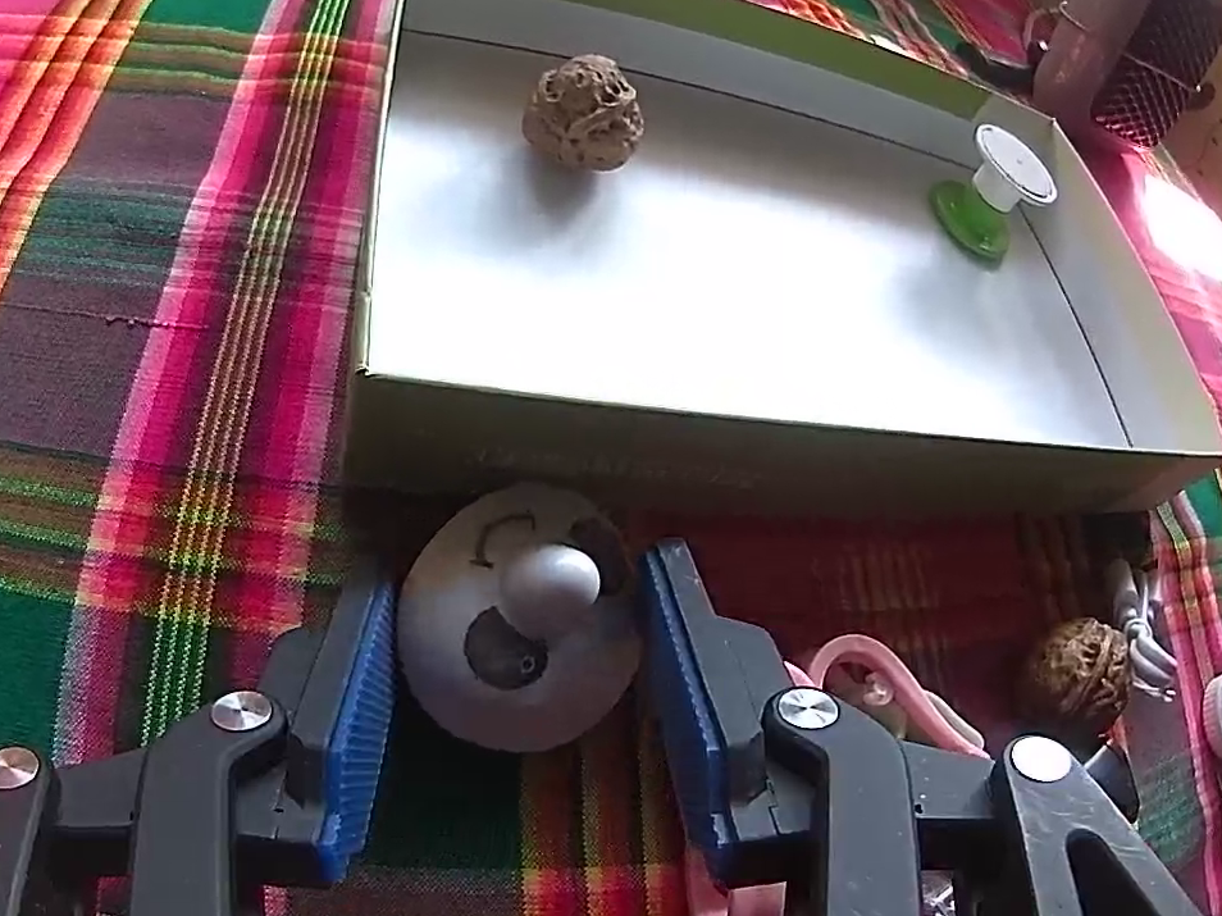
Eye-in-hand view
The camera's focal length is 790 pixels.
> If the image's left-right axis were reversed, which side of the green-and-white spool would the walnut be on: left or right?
right
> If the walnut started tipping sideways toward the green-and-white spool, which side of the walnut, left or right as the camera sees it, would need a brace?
right
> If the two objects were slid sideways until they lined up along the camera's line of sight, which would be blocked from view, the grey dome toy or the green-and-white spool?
the green-and-white spool
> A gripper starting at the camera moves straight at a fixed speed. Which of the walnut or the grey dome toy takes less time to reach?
the grey dome toy
